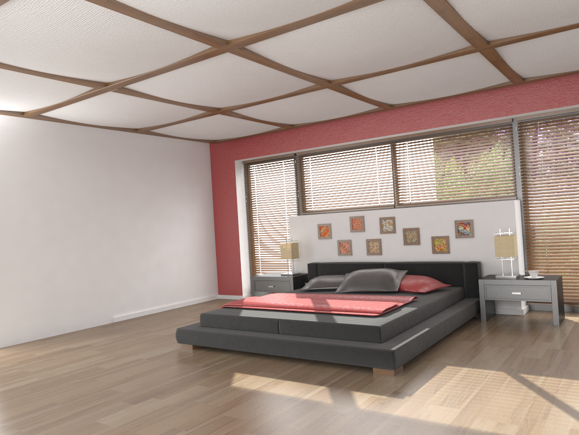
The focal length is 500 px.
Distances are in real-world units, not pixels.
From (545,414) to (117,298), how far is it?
5111mm

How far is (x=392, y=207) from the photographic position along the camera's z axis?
20.7 feet

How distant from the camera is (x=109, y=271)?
6.27 metres

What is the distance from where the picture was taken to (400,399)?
302 centimetres

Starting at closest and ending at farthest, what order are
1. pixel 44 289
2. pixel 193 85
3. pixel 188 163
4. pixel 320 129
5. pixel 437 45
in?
pixel 437 45 < pixel 193 85 < pixel 44 289 < pixel 320 129 < pixel 188 163

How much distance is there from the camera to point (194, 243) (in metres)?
7.49

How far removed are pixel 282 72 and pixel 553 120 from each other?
10.1 feet

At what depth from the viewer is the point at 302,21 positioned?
10.4 feet

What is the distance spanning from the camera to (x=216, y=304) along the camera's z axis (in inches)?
286

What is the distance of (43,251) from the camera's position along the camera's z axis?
18.4ft

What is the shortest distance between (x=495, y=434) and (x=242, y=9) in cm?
262

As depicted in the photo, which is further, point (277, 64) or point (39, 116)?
point (39, 116)

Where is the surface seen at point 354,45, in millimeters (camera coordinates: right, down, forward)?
(457, -1215, 3537)

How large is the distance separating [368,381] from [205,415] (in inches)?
44.0

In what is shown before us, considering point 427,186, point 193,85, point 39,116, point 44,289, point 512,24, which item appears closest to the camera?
point 512,24

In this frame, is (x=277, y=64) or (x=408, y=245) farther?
(x=408, y=245)

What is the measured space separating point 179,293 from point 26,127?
2.98 meters

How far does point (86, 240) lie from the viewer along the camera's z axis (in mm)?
6040

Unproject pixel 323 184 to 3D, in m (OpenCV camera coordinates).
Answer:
(0.47, -0.45, 6.89)

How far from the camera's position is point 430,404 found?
292cm

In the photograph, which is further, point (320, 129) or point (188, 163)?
point (188, 163)

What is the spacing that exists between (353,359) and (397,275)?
192 cm

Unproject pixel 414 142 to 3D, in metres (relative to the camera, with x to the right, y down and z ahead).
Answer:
(1.53, -0.92, 6.14)
